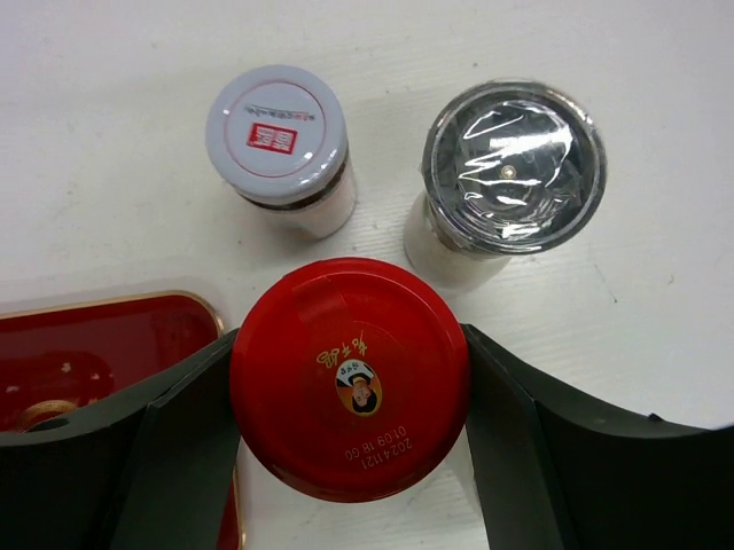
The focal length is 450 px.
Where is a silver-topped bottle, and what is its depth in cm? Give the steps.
Location: (510, 160)
Endpoints: (454, 99), (533, 253)
Span in the image = √((533 - 454)² + (253 - 99)²) = 173 px
Physical span ≈ 6.0 cm
Depth = focal length × physical span / span in the image = 450 × 6.0 / 173 = 15.6 cm
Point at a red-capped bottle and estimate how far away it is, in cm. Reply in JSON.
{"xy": [350, 379], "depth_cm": 11.9}
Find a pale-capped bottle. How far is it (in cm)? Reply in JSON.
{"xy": [280, 148], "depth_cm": 19.3}
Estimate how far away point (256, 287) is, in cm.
28.2
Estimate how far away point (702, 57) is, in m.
0.293
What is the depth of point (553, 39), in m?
0.297
